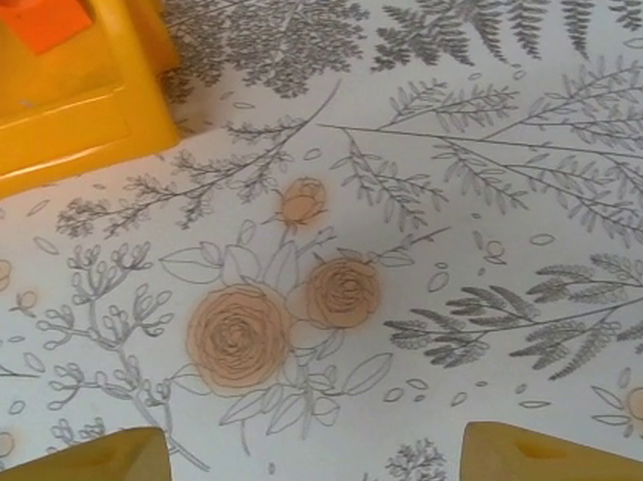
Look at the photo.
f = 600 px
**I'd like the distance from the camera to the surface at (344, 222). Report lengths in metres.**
Maybe 0.226 metres.

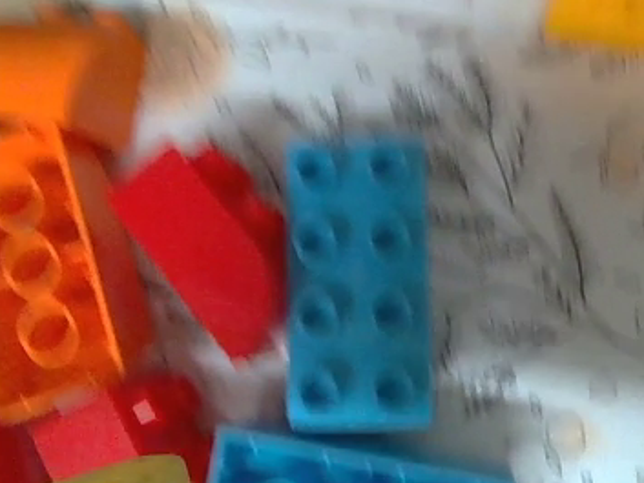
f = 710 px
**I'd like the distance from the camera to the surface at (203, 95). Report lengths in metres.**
Maybe 0.191 metres.

